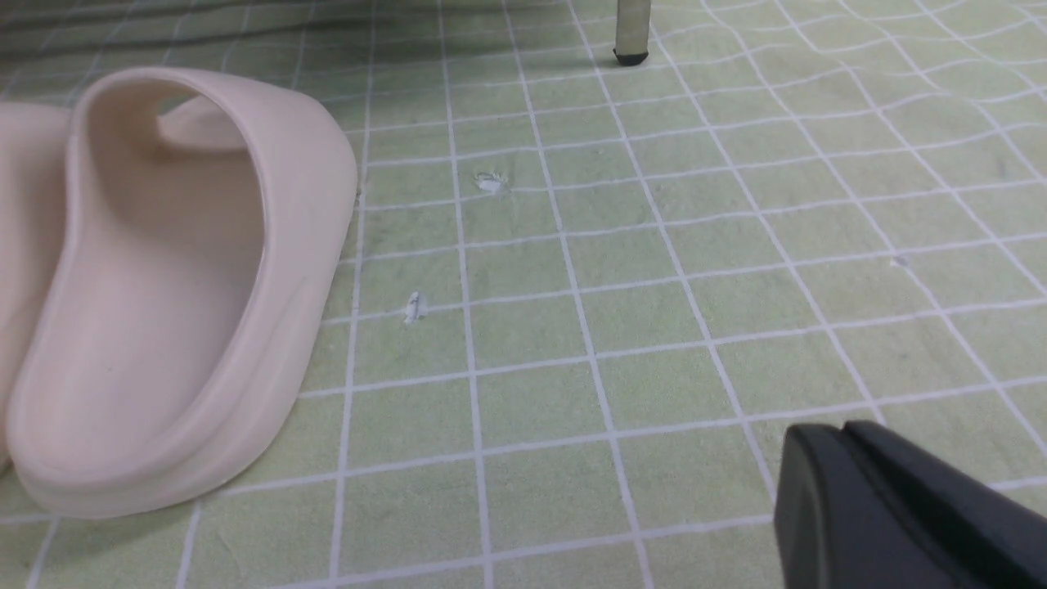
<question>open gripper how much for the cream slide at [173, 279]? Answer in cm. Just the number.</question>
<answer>10.0</answer>
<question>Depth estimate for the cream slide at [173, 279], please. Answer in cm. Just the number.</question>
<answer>31.3</answer>
